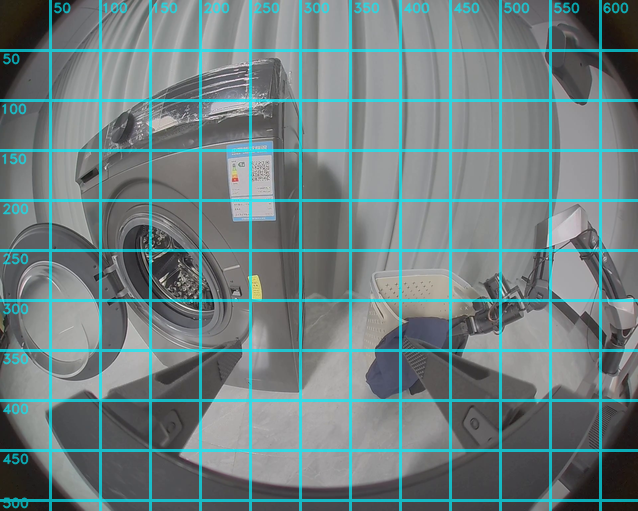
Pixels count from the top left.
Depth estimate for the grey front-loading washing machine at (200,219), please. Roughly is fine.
approximately 242 mm

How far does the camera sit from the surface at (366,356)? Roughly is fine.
approximately 638 mm

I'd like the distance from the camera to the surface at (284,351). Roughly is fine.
approximately 375 mm

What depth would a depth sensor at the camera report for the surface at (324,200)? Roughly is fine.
approximately 769 mm

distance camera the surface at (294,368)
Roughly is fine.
approximately 413 mm

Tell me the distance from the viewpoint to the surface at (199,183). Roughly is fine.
approximately 213 mm

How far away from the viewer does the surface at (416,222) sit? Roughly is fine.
approximately 780 mm

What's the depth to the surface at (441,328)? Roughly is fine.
approximately 376 mm

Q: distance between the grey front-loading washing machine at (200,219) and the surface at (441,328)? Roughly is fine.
approximately 589 mm

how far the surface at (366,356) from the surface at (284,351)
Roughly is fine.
approximately 427 mm

